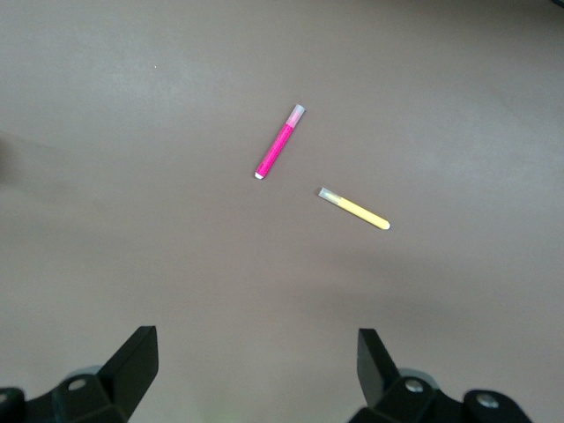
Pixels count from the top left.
does the camera sit more than 75 cm from point x=110, y=135
(Y/N) N.
Range to point x=119, y=79? Approximately 53.3 cm.
How far is point x=503, y=265 from me, looking through this camera? Approximately 60.4 cm.
What's the camera's distance to point x=312, y=241? Approximately 58.6 cm.
Camera-to-point x=25, y=245 range? Approximately 57.4 cm.
Can you measure point x=119, y=79 to point x=72, y=284? Approximately 35.5 cm.
Camera distance of point x=439, y=290? Approximately 60.8 cm.
What's the depth to point x=72, y=284? Approximately 58.7 cm.
